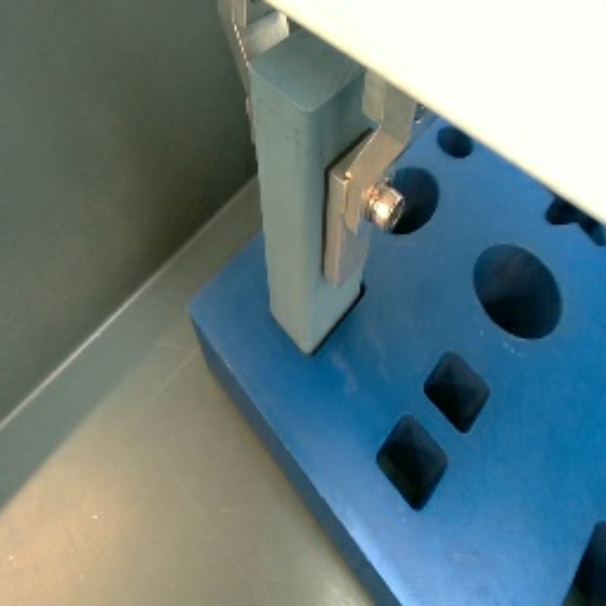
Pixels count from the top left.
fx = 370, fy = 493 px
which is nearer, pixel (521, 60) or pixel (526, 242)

pixel (521, 60)

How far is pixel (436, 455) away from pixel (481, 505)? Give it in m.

0.02

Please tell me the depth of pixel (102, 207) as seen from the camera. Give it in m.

0.21

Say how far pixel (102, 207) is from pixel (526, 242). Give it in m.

0.24

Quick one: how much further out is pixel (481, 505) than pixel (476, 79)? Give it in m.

0.08

